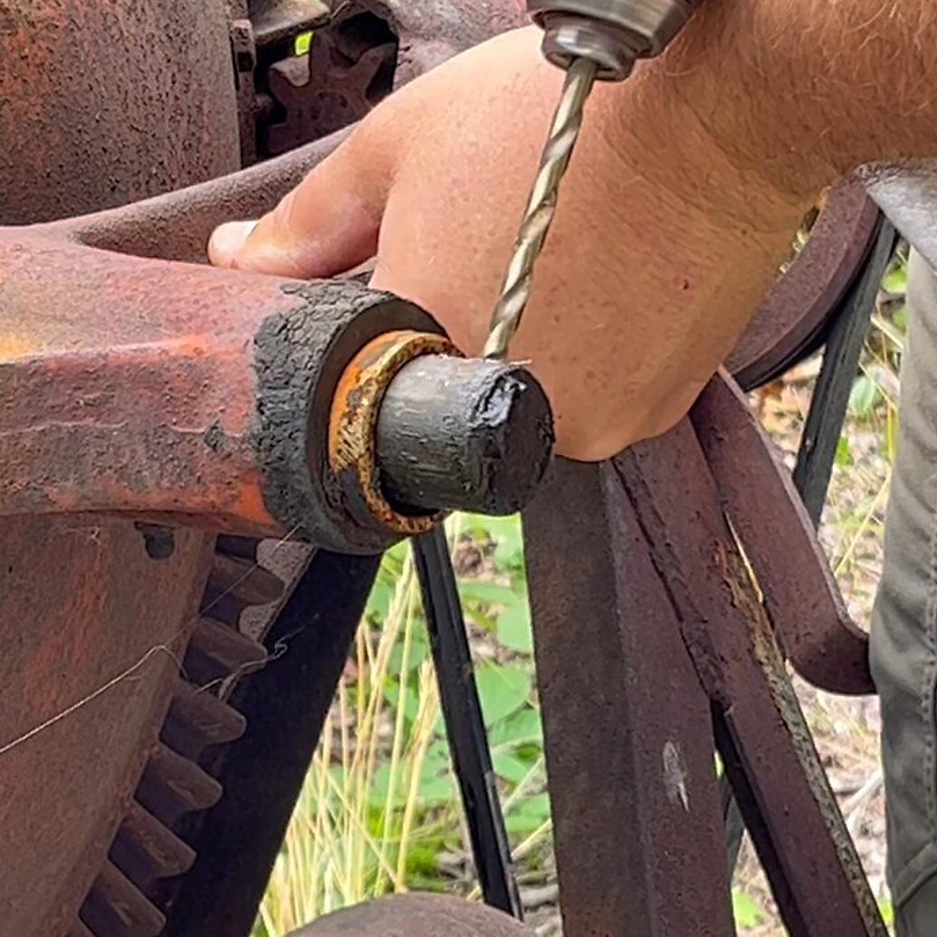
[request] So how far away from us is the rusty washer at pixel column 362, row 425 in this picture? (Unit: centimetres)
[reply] About 61.2 cm.
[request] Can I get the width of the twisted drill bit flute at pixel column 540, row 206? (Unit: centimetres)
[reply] Around 0.6 cm across.
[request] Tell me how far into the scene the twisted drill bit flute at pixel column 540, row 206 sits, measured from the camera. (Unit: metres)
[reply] Looks like 0.635 m.
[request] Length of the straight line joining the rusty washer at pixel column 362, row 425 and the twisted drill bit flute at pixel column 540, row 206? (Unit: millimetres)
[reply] About 71 mm.
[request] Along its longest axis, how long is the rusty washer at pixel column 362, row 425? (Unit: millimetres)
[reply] 41 mm end to end.
